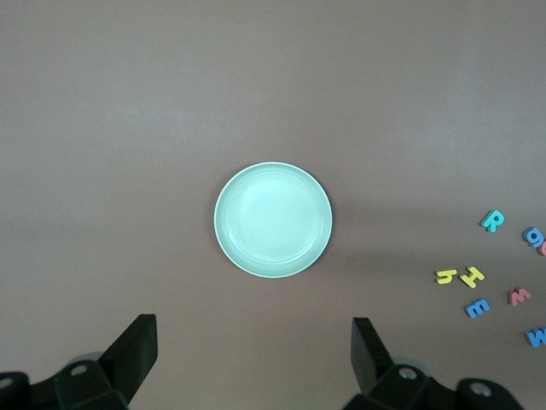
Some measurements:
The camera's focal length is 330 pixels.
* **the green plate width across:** 20.1 centimeters
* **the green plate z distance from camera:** 58.2 centimeters
